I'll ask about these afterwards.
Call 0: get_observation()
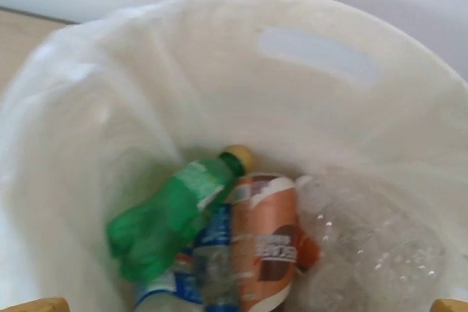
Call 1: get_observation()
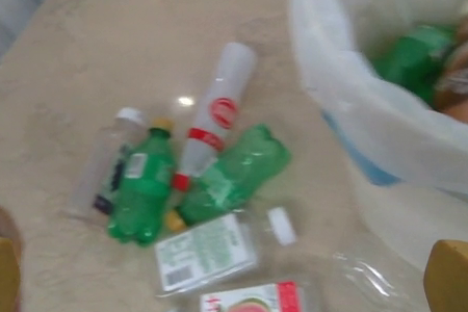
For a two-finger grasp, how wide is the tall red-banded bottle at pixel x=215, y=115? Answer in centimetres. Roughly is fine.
5
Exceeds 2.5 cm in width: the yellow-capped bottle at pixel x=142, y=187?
Yes
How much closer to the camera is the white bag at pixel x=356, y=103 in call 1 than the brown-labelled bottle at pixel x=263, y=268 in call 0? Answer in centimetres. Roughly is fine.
14
